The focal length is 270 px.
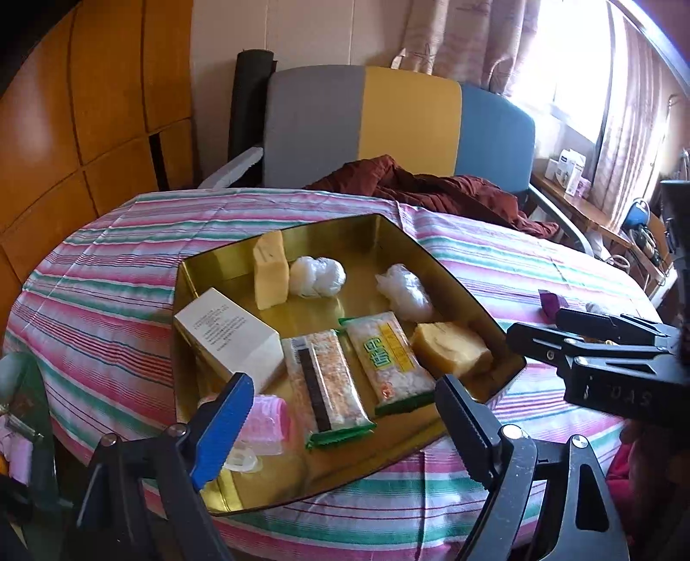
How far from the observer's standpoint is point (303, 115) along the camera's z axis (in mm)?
810

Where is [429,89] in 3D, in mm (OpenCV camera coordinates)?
(320, -791, 713)

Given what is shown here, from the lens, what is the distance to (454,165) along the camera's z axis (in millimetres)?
859

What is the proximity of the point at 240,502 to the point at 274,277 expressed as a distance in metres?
0.214

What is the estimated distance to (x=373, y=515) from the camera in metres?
0.150

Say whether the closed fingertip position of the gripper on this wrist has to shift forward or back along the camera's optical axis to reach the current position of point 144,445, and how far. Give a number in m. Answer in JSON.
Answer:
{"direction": "back", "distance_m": 0.072}

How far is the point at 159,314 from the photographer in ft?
0.908

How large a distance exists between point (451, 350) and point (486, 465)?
0.501ft

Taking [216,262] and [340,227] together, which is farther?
[340,227]

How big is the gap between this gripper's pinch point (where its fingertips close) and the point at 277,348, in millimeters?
95

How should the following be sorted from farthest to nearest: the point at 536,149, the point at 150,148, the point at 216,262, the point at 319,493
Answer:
1. the point at 536,149
2. the point at 150,148
3. the point at 216,262
4. the point at 319,493

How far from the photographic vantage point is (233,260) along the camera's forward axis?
1.003 feet

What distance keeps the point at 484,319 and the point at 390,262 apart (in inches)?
6.27

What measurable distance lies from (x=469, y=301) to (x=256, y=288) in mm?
218

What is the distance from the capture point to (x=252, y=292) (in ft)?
1.004

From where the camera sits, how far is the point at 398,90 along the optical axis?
728mm

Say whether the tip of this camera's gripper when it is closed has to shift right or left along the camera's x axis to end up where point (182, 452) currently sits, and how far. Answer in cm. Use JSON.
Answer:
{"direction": "left", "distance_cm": 5.1}

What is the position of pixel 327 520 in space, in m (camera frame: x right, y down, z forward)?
(-0.011, 0.161, 0.146)

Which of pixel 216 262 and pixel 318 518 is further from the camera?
pixel 216 262

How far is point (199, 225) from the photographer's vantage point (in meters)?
0.423

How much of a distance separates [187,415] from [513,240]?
1.957 ft

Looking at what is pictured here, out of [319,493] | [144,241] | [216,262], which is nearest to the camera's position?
[319,493]

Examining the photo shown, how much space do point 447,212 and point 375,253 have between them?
0.324 metres

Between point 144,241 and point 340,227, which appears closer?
point 340,227

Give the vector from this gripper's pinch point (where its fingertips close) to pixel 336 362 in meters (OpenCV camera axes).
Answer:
(-0.006, 0.016, 0.088)

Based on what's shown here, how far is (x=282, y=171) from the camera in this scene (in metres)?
0.942

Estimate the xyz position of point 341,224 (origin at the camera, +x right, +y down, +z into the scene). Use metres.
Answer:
(-0.002, -0.103, 0.339)
